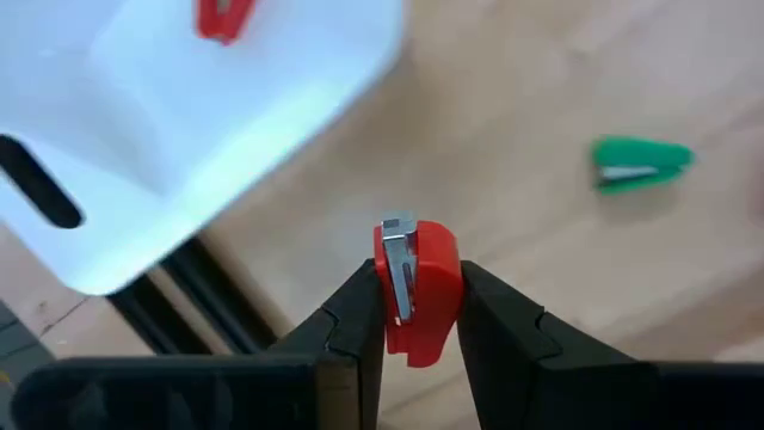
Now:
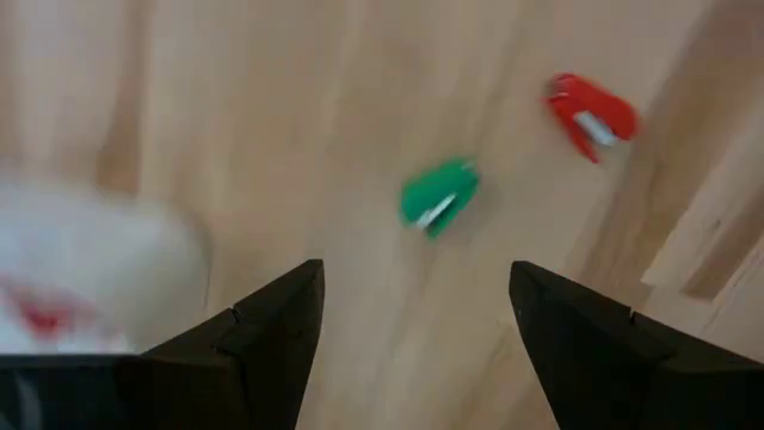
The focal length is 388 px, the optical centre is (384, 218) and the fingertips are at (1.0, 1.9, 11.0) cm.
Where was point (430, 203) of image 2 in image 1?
[630, 161]
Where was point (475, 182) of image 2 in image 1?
[679, 169]
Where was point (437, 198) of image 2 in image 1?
[639, 161]
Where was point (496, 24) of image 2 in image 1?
out of view
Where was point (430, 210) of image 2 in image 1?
[623, 167]
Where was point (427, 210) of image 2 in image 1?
[621, 165]
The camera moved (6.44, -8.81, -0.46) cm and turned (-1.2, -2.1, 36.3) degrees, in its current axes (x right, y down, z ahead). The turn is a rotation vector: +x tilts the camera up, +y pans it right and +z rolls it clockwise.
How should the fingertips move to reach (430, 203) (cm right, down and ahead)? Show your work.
Match in image 1: (630, 161)
Lens distortion: small
Corrected for the turn = (630, 161) rotated by (1.2, 2.1, -36.3) degrees = (564, 9)
Shift in y = 9 − 203 = -194 px
Pixels from centre = 9 − 218 = -209 px
Depth = (focal length × move down − pixels from centre × move ahead) / shift = (388 × (-8.81) − (-209) × (-0.46)) / (-194) = (-3418.28 − 96.14) / (-194) = -3514.42 / (-194) = 18.1 cm
Right of the camera = (x − centre x) × depth / focal length = (430 − 384) × 18.1 / 388 = 2.1 cm
Down from the camera = (y − centre y) × depth / focal length = (203 − 218) × 18.1 / 388 = -0.7 cm
From the fingertips = (right, down, depth) − fingertips = (2.1, -0.7, 18.1) − (1.0, 1.9, 11.0) = (1.1, -2.6, 7.1) cm
Is that point where the fingertips would close? no
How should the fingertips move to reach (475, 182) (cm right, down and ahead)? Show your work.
Match in image 1: (679, 169)
Lens distortion: small
Corrected for the turn = (679, 169) rotated by (1.2, 2.1, -36.3) degrees = (611, -16)
Shift in y = -16 − 182 = -198 px
Pixels from centre = -16 − 218 = -234 px
Depth = (focal length × move down − pixels from centre × move ahead) / shift = (388 × (-8.81) − (-234) × (-0.46)) / (-198) = (-3418.28 − 107.64) / (-198) = -3525.92 / (-198) = 17.8 cm
Right of the camera = (x − centre x) × depth / focal length = (475 − 384) × 17.8 / 388 = 4.2 cm
Down from the camera = (y − centre y) × depth / focal length = (182 − 218) × 17.8 / 388 = -1.7 cm
From the fingertips = (right, down, depth) − fingertips = (4.2, -1.7, 17.8) − (1.0, 1.9, 11.0) = (3.2, -3.6, 6.8) cm
Is that point where the fingertips would close? no
